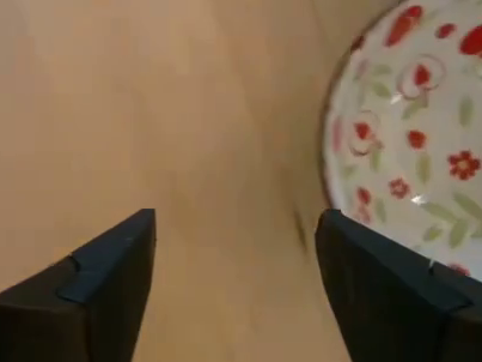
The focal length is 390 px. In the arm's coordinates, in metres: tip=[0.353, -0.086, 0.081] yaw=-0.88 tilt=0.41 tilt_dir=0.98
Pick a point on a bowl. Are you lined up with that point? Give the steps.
Bowl: at (446, 131)
Spot straight below the gripper: (233, 206)
Gap right in the picture ≈ 0.097 m
Gap up in the picture ≈ 0.035 m
Picture right, in the arm's axes = (cos(yaw), sin(yaw)) = (cos(-0.88), sin(-0.88)) = (0.637, -0.771)
Picture up, in the arm's axes = (-sin(yaw), cos(yaw)) = (0.771, 0.637)
Move = gap right × picture right + gap up × picture up = 0.097 × (0.637, -0.771) + 0.035 × (0.771, 0.637) = (0.089, -0.052) m
Target = tip + move = (0.353, -0.086) + (0.089, -0.052) = (0.442, -0.138) m
Distance to move = √(0.089² + (-0.052)²) = 0.103 m
Lined up (within 0.02 m)? 0.103 ≥ 0.02, so no
